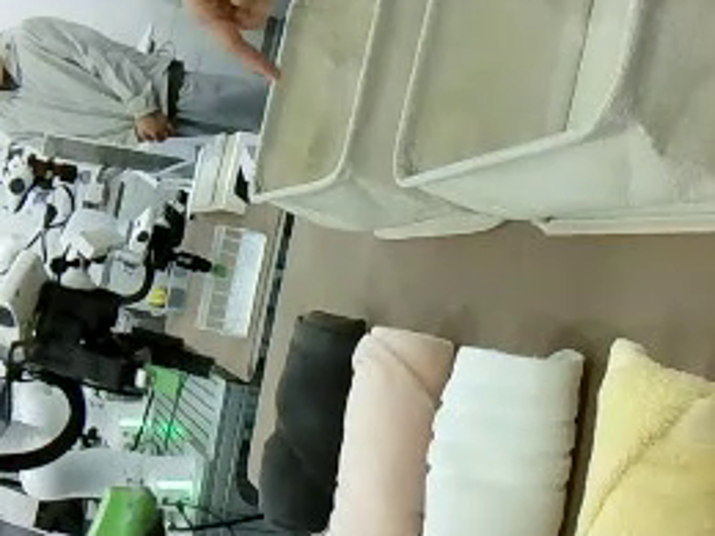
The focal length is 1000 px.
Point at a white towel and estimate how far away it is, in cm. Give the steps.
Location: (507, 419)
Endpoints: (428, 506), (558, 529)
Span in the image = sqrt((558 - 428)^2 + (529 - 506)^2) = 132 px
Physical span: about 7.8 cm
Depth = focal length * physical span / span in the image = 1000 * 7.8 / 132 = 59.1 cm
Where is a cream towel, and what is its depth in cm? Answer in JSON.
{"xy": [397, 366], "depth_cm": 73.0}
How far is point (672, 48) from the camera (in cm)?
41.5
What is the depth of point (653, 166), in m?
0.44
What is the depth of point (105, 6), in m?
4.95
